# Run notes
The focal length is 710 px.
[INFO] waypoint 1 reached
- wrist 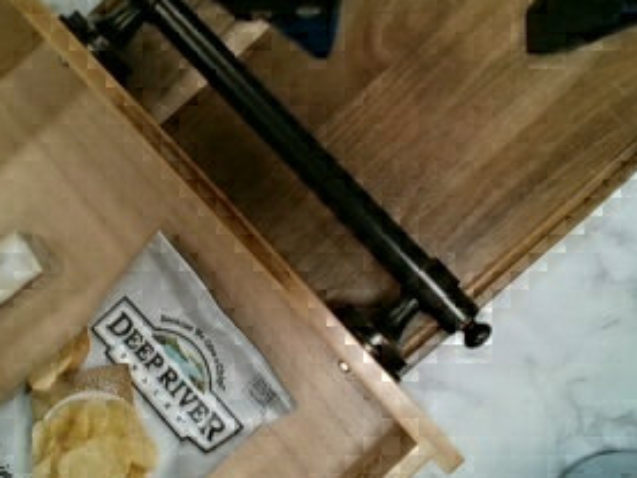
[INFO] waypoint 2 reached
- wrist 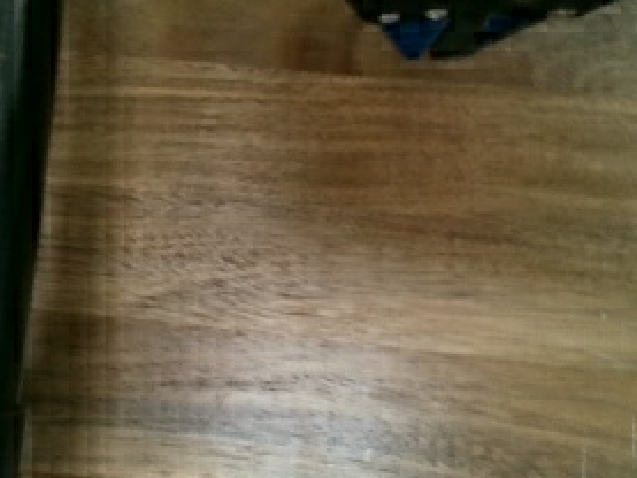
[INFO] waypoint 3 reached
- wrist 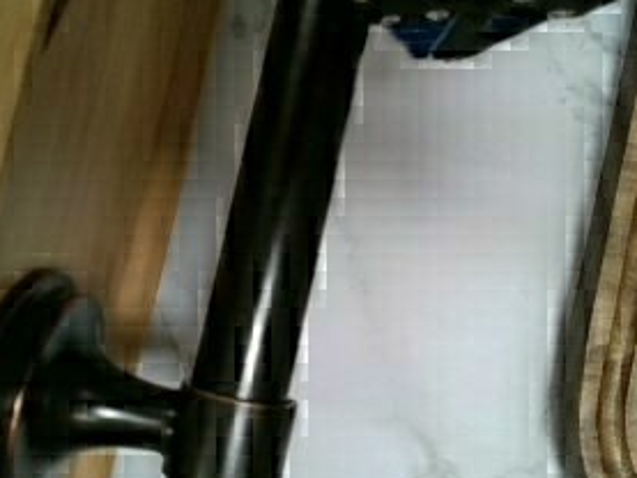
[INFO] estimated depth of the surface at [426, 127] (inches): 9.3
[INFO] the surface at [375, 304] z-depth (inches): 9.1
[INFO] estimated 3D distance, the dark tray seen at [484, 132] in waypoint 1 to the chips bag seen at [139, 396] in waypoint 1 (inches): 10.3
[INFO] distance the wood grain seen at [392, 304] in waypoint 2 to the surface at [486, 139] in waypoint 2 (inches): 2.4
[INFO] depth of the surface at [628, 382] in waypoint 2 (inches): 8.7
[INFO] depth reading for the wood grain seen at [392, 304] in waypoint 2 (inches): 8.9
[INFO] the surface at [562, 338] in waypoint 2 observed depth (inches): 8.8
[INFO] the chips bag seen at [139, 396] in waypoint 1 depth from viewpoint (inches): 15.6
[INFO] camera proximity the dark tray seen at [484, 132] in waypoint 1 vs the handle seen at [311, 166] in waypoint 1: handle
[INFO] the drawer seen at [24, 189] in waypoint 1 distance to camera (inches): 17.5
